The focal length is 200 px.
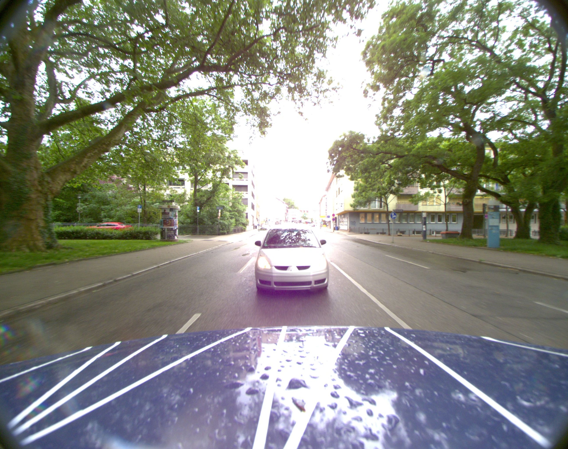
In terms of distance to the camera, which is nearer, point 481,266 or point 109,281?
point 109,281

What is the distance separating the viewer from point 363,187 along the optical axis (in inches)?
925

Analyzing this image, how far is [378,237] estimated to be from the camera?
23.3 metres

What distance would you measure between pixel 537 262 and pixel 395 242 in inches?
384

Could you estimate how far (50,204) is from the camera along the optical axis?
27.0 ft

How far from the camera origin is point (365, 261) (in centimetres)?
876

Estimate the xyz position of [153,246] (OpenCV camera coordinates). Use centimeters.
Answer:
(-809, 123, 1230)

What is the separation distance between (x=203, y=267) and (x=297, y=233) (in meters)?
4.59

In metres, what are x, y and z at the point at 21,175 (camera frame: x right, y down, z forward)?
(-9.70, -1.87, 7.33)

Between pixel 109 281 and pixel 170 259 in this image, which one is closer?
pixel 109 281

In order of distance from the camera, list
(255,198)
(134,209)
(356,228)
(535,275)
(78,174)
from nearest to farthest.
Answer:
(535,275)
(78,174)
(134,209)
(356,228)
(255,198)

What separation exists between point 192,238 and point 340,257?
16.9 metres

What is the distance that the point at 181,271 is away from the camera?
742 centimetres

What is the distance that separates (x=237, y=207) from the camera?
112ft

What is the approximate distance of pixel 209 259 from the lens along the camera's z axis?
9.76 metres

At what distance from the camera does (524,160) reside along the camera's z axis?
14.6m

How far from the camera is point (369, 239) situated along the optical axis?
2076 centimetres

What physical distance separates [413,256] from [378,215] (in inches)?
1073

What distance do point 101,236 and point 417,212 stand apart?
43.7 m

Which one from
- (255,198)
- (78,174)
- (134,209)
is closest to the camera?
(78,174)

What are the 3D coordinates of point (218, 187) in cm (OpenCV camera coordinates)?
(-886, -517, 2635)

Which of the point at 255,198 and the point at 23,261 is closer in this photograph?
the point at 23,261

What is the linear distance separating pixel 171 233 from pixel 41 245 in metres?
7.08
